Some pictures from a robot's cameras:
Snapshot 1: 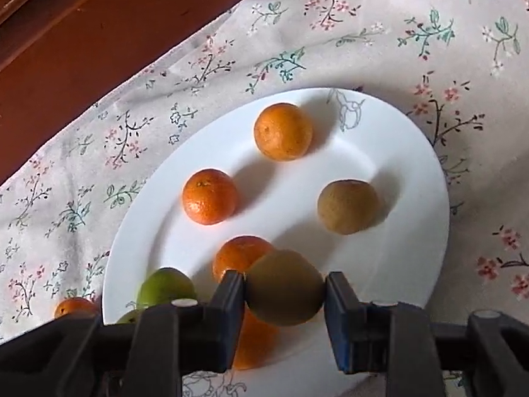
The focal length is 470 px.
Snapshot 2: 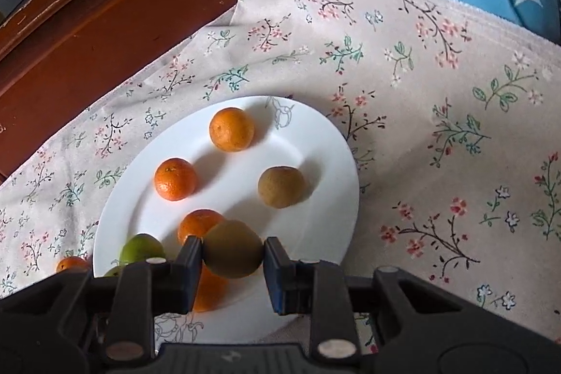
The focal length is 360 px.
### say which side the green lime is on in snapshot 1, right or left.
left

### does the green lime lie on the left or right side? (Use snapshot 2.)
left

